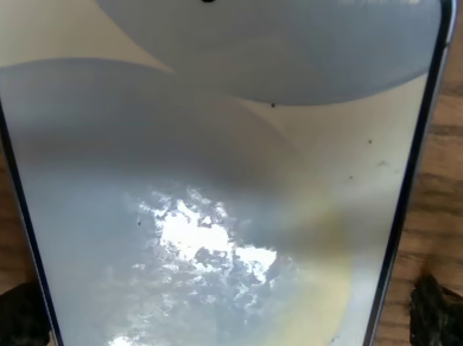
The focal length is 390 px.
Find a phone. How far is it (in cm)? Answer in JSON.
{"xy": [213, 81], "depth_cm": 7.2}
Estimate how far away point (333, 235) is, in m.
0.09
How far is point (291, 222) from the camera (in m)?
0.09
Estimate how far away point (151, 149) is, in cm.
7.8
